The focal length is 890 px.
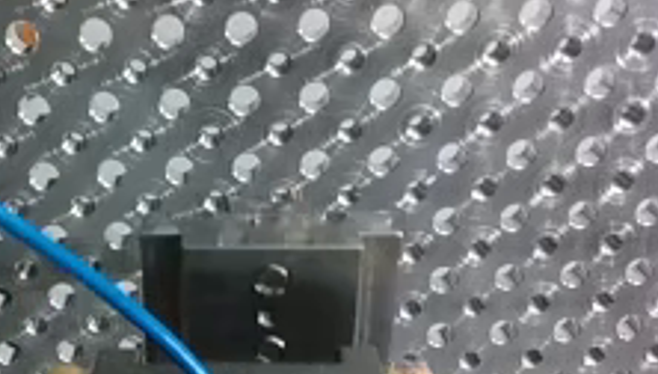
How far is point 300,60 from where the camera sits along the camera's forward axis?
0.882 ft

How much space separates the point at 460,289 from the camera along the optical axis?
0.30 m

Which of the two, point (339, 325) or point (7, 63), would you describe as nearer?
point (339, 325)

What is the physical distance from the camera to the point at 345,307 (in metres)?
0.14

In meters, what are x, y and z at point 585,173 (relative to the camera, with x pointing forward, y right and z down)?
(0.294, 0.080, -0.004)

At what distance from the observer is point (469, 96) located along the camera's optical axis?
28.0 cm

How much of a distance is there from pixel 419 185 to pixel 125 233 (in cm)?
9.5

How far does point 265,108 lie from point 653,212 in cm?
13.1

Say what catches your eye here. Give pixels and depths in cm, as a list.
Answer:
- grey holder [271, 280]: 13.6 cm

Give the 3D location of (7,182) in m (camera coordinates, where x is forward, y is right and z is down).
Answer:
(0.271, -0.100, -0.002)

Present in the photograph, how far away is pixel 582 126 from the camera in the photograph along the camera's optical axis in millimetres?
288

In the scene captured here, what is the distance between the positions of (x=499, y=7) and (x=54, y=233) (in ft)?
0.49

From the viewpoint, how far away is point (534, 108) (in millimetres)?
285

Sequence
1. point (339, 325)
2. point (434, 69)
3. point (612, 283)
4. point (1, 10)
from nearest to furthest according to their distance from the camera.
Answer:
point (339, 325), point (1, 10), point (434, 69), point (612, 283)

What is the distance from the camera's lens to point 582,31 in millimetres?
277

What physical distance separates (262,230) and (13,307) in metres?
0.18

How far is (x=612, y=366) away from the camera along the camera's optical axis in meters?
0.32
